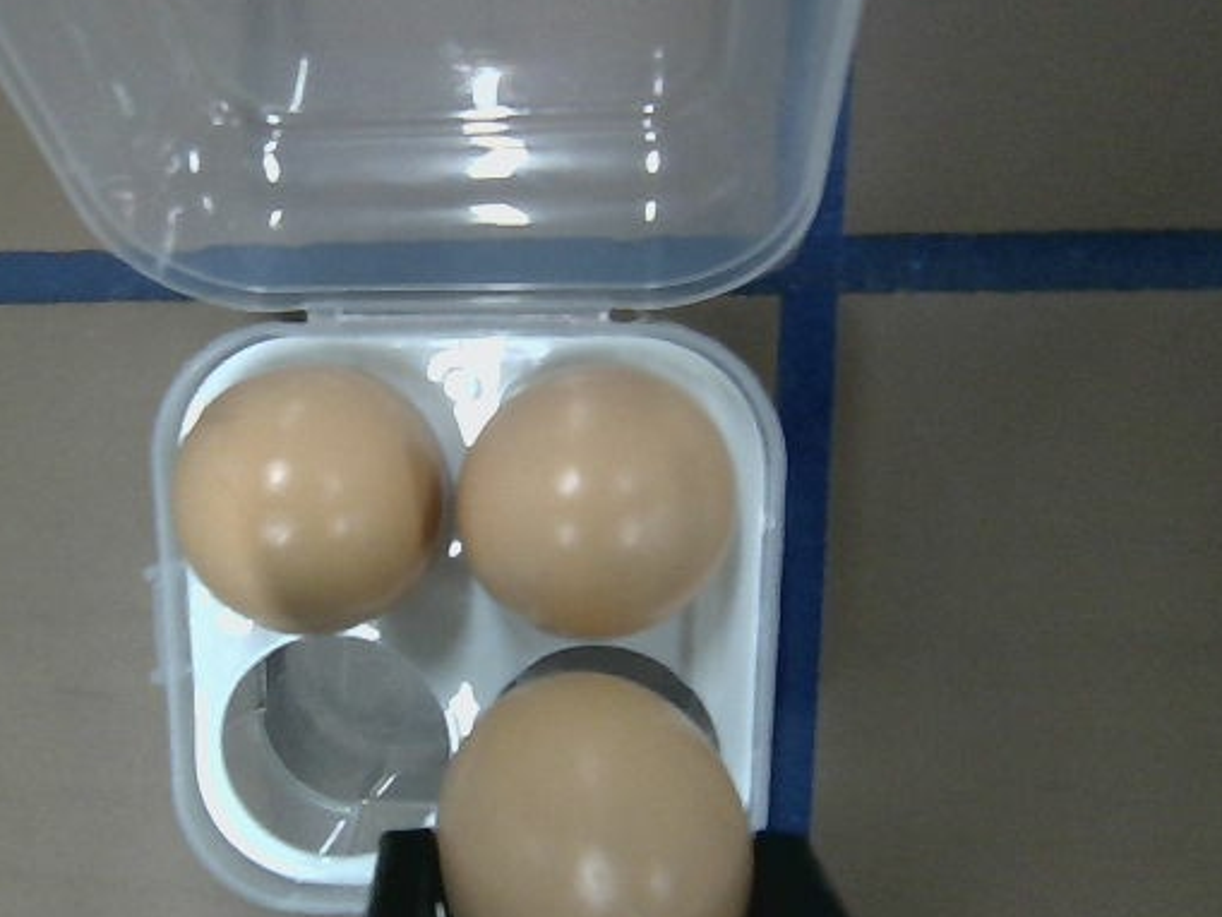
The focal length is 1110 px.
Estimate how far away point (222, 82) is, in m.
0.204
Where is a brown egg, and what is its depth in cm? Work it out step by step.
Position in the image: (594, 858)
Endpoints: (440, 860), (752, 860)
Size in the image = 752 - 440 = 312 px
Real size: about 4.0 cm
Distance = focal length * real size / size in the image = 1110 * 4.0 / 312 = 14.2 cm
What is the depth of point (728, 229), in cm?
19.6
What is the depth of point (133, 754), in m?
0.232
